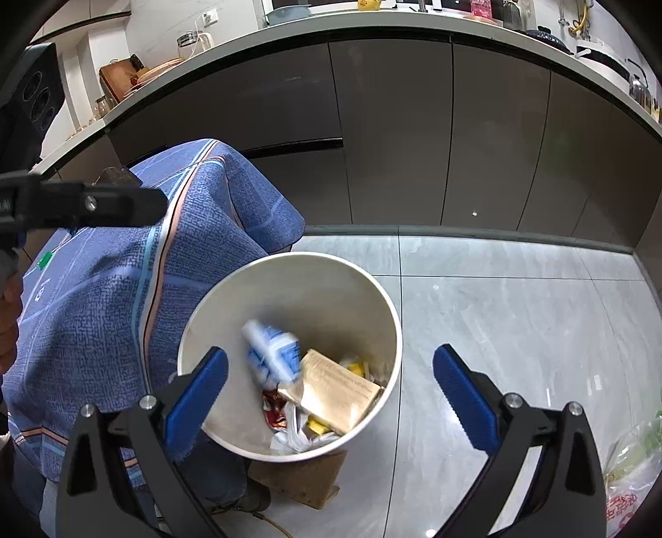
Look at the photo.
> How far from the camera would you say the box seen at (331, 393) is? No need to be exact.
About 280 mm
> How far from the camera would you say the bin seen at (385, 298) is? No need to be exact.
About 207 mm
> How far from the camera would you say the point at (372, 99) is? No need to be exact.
About 580 mm
